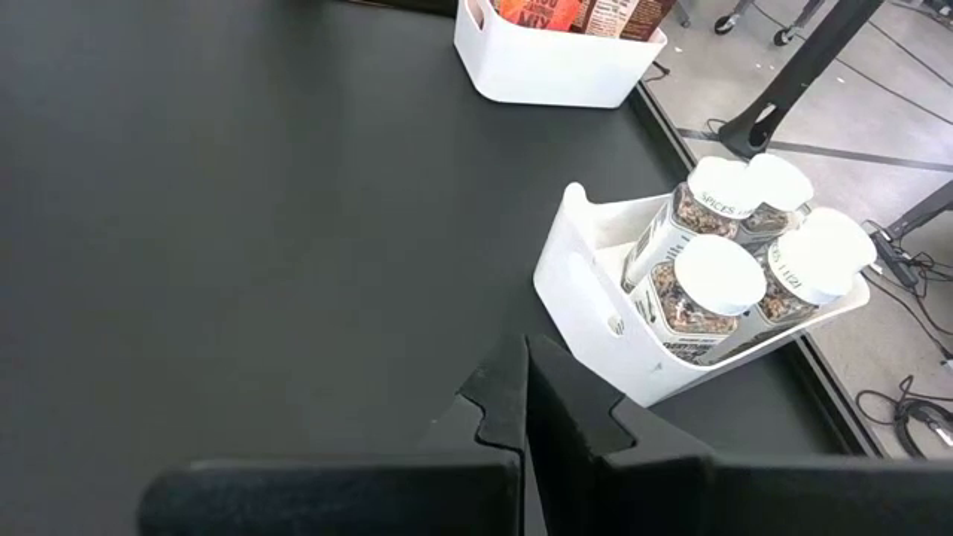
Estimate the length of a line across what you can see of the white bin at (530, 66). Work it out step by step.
Physical span ≈ 20.2 cm
Edge pixels: (454, 44), (641, 76)
Span in the image = √((641 − 454)² + (76 − 44)²) = 190 px
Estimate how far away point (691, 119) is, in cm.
227.9
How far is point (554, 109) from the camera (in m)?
0.51
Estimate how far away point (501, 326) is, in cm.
32.7
